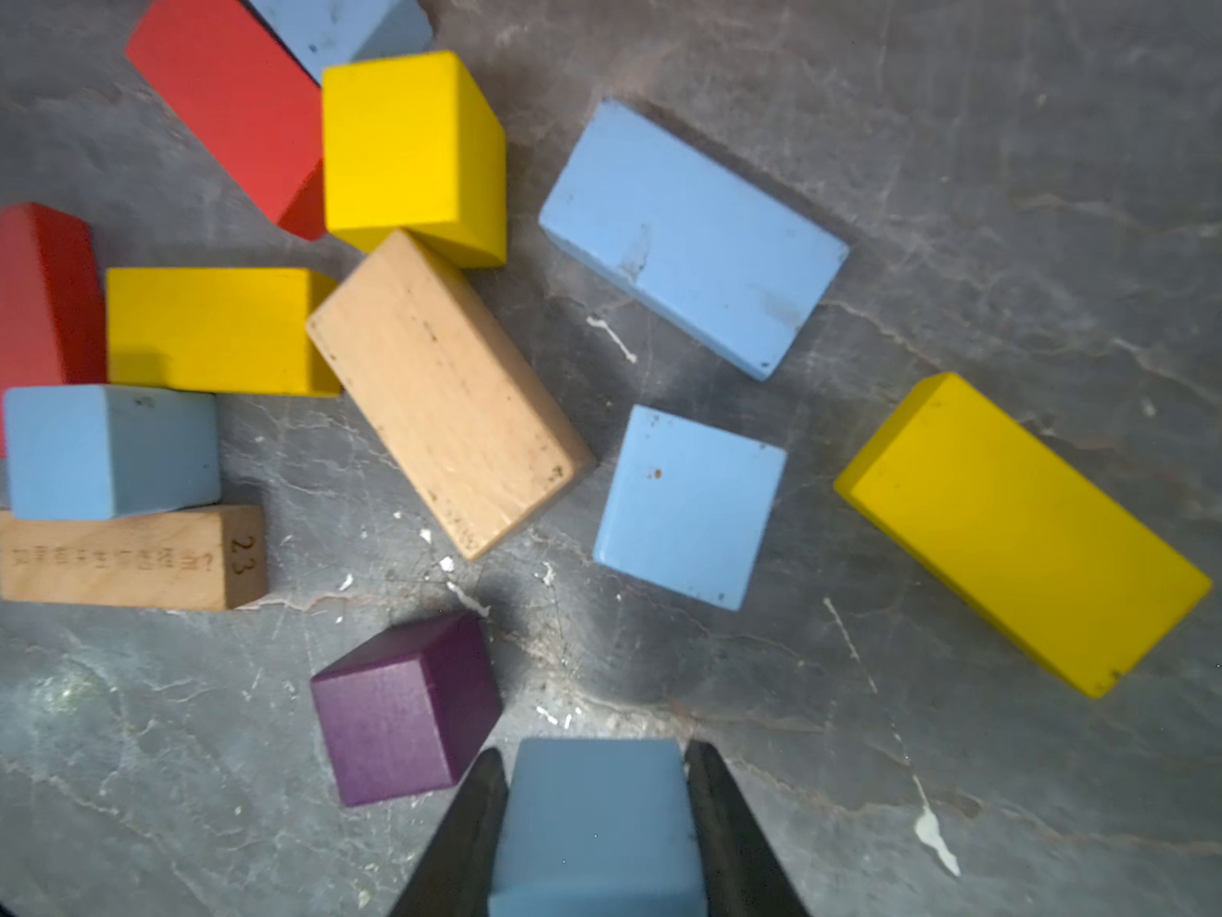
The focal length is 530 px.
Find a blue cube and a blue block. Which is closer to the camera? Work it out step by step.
Blue cube: at (108, 451), depth: about 12.2 cm
Blue block: at (596, 858), depth: about 7.3 cm
Comparison: 7.3 < 12.2
Answer: blue block
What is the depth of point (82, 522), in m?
0.142
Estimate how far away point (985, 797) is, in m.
0.122
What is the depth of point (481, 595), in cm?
14.0
